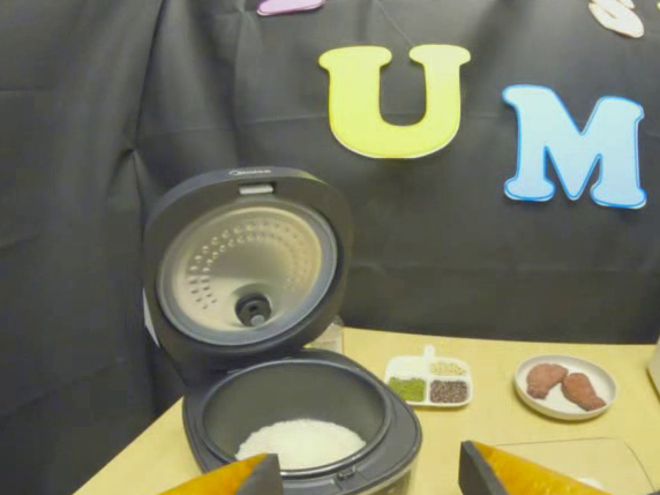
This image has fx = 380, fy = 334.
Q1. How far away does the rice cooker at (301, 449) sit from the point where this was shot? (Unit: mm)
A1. 408

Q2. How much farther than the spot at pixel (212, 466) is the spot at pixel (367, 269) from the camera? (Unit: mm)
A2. 622

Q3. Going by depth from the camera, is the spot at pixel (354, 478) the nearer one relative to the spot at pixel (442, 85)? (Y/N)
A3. Y

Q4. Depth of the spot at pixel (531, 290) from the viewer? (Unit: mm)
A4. 810

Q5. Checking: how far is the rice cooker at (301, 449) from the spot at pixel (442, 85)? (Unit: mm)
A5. 858

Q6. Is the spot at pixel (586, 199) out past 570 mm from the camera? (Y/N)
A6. Y

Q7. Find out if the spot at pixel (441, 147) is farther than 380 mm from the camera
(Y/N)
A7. Y

